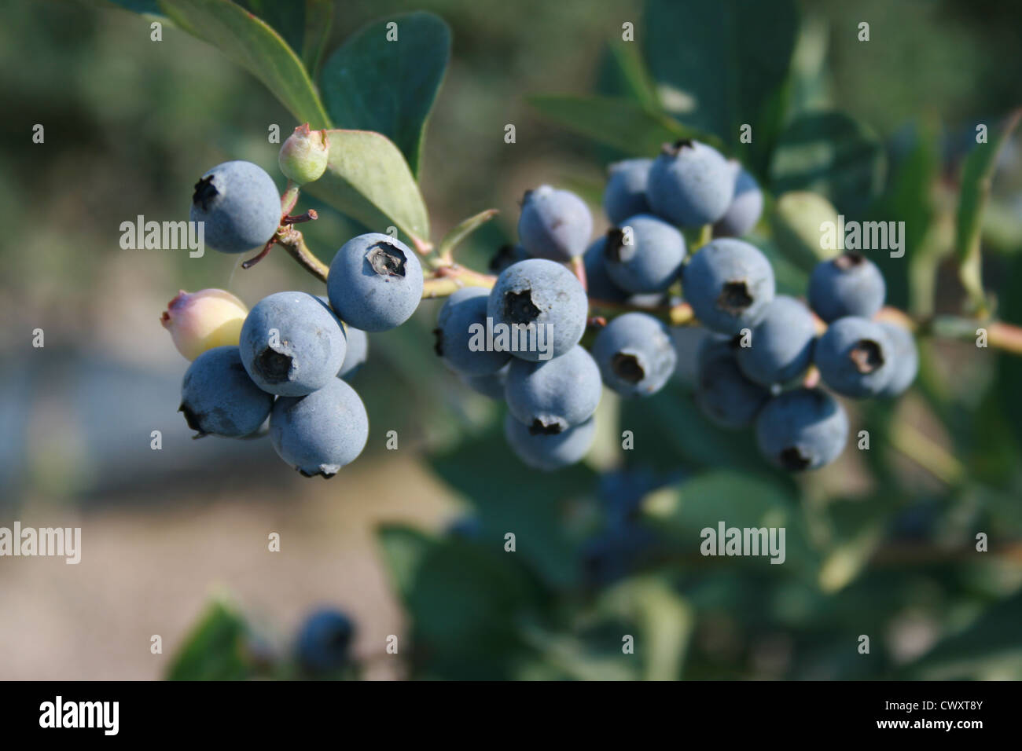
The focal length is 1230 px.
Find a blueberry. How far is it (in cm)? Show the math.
Position in the image: (292, 343)
Opposite edges: (249, 311), (333, 377)
Span in the image = √((333 - 249)² + (377 - 311)²) = 107 px
Real span ≈ 1.5 cm
Distance = focal length × real span / span in the image = 1230 × 1.5 / 107 = 17.2 cm
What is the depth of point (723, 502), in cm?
24.6
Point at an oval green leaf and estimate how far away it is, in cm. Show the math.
Position in the image: (389, 80)
Opposite edges: (361, 129), (424, 14)
Span in the image = √((424 - 361)² + (129 - 14)²) = 131 px
Real span ≈ 2.2 cm
Distance = focal length × real span / span in the image = 1230 × 2.2 / 131 = 20.7 cm
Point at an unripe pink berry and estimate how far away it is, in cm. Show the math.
Position in the image: (204, 320)
Opposite edges: (164, 328), (248, 311)
Span in the image = √((248 - 164)² + (328 - 311)²) = 86 px
Real span ≈ 1.3 cm
Distance = focal length × real span / span in the image = 1230 × 1.3 / 86 = 18.6 cm
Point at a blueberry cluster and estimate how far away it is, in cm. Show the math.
Position in the image: (644, 349)
Opposite edges: (452, 296), (913, 346)
Span in the image = √((913 - 452)² + (346 - 296)²) = 464 px
Real span ≈ 7.7 cm
Distance = focal length × real span / span in the image = 1230 × 7.7 / 464 = 20.4 cm
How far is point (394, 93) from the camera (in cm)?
21.0
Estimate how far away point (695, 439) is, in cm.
28.1
